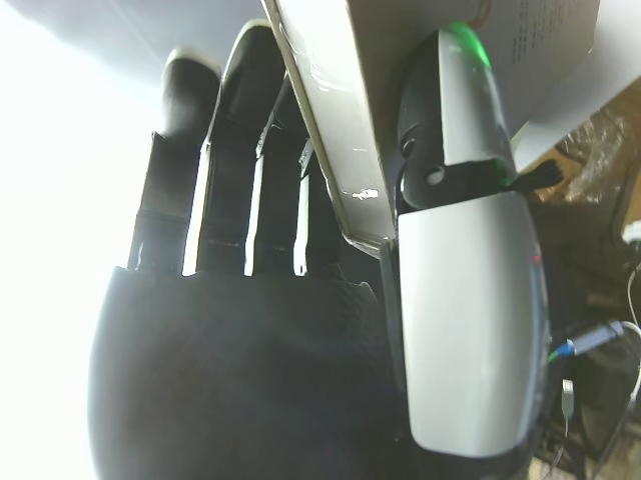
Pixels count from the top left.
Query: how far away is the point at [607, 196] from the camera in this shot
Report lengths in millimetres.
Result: 877
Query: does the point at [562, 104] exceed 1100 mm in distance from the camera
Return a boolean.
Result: False
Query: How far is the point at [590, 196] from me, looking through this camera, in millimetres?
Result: 883
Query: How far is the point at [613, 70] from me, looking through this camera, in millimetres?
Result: 394
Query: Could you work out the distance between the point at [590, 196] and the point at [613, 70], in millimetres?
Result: 606
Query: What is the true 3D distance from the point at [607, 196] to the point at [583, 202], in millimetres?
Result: 57
